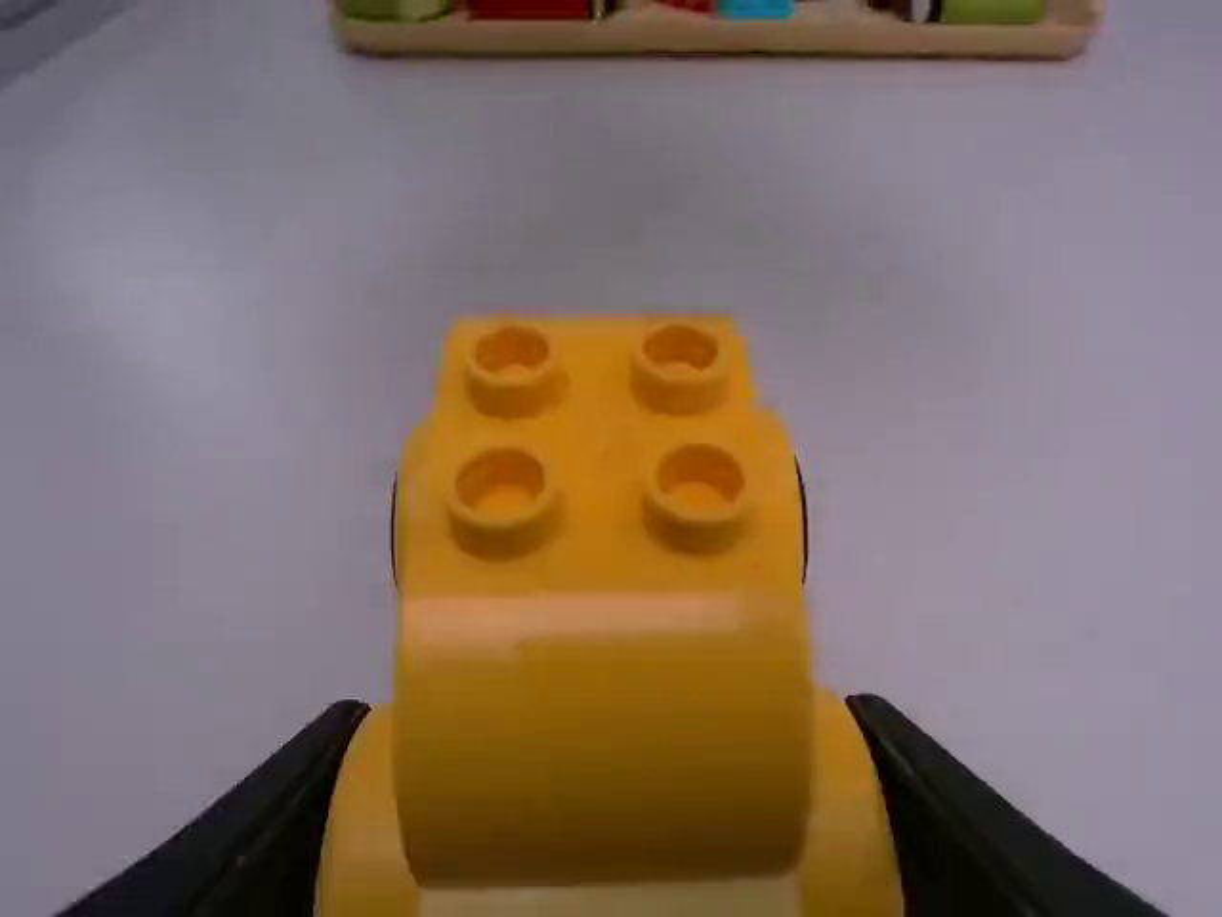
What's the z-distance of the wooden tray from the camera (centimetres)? approximately 35.2 cm
